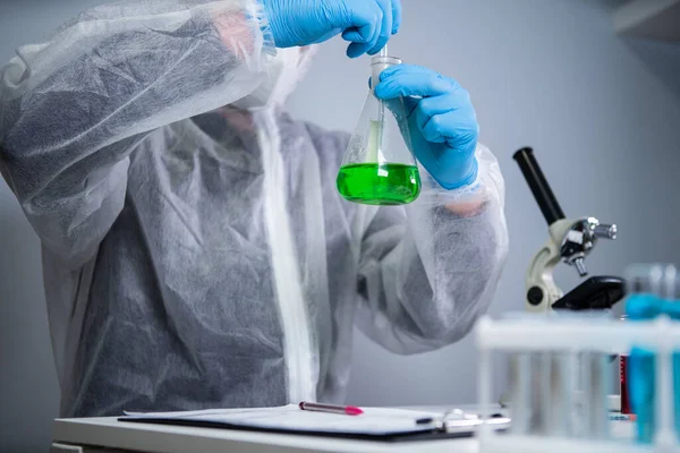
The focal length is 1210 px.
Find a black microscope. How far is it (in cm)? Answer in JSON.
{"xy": [564, 250], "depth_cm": 150.1}
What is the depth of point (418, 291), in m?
1.511
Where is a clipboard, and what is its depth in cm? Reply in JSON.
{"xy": [329, 422], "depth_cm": 99.0}
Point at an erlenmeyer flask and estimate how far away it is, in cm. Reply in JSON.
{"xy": [380, 152], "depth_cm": 115.8}
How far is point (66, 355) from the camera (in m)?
1.476
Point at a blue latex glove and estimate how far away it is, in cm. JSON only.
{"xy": [435, 121], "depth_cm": 127.4}
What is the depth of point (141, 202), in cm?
144.2
